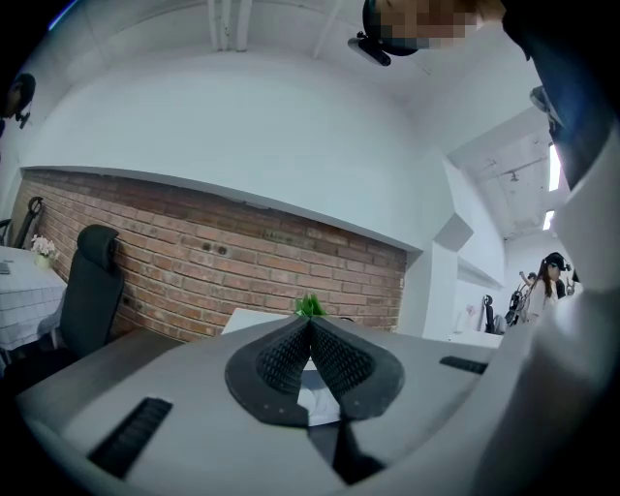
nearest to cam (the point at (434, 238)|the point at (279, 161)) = The point at (279, 161)
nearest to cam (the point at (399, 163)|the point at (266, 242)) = The point at (266, 242)
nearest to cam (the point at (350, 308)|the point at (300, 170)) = The point at (300, 170)
